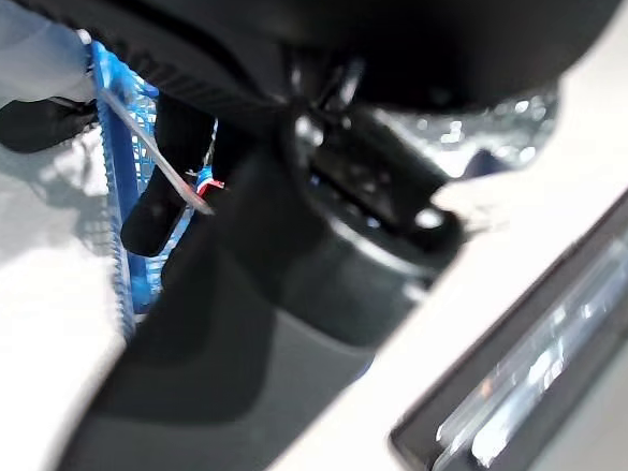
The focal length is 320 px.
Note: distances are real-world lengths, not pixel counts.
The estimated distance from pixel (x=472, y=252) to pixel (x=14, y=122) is 93 cm.
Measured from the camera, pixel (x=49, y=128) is 41 cm away.
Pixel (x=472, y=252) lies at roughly 85 cm from the camera.
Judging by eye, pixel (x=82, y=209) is 45 cm from the camera.
